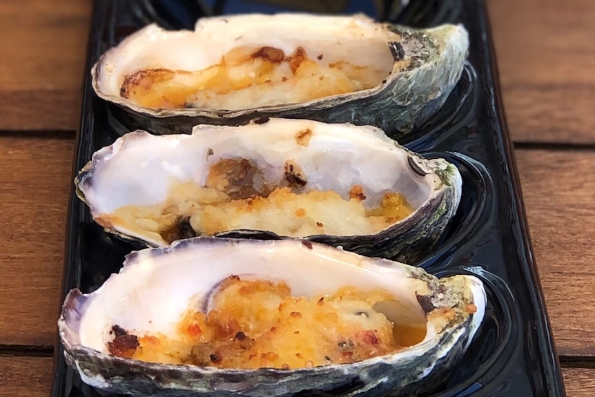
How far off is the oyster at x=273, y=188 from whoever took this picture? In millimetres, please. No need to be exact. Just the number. 251
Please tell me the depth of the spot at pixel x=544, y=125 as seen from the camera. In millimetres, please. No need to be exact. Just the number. 295
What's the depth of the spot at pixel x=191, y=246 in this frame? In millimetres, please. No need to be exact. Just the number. 226
